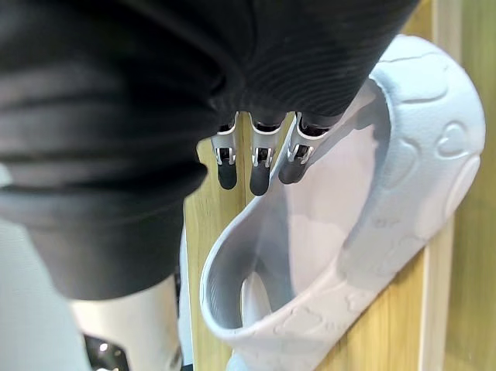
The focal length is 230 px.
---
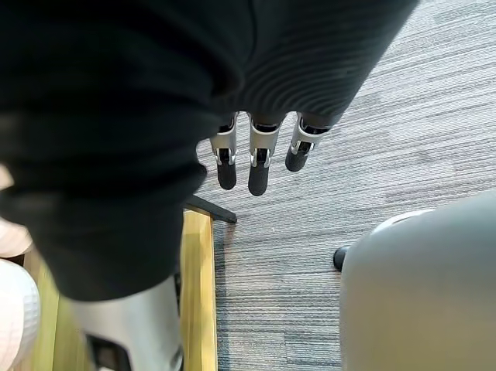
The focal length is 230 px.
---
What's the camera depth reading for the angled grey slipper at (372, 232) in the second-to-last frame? 4.4 in
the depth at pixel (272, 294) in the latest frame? 21.1 in
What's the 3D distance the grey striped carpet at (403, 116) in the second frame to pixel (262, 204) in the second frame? 14.6 in
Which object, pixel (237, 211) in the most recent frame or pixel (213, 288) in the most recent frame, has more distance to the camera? Pixel (237, 211) in the most recent frame
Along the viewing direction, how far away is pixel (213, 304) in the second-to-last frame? 6.8 in
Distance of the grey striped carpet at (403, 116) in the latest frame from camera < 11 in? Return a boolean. False
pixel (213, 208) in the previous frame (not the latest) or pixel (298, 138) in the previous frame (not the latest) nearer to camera Pixel (298, 138) in the previous frame (not the latest)
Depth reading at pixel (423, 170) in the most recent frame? 18.7 in
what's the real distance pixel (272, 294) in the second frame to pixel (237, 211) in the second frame 8.5 in
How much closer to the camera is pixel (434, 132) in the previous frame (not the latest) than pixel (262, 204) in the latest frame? 19.6 in
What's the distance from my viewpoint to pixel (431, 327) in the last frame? 3.6 in
